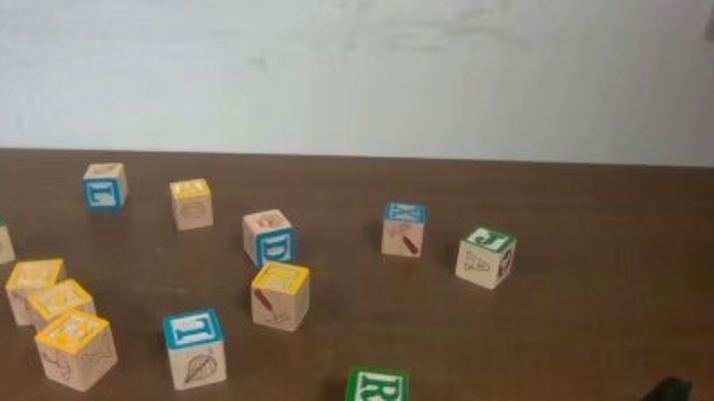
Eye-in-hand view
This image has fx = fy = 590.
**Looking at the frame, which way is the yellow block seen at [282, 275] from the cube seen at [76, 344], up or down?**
up

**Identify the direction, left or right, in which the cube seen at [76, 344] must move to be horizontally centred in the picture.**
right

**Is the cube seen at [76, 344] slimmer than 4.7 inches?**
yes

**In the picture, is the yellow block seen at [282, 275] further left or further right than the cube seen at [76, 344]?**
right

